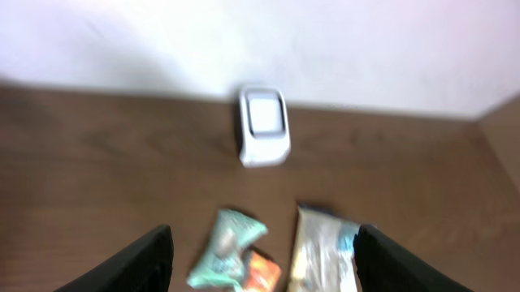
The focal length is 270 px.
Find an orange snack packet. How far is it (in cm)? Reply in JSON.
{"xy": [264, 270], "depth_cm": 39.5}
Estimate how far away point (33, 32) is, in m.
0.349
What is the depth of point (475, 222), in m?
0.638
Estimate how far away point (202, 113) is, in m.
0.523
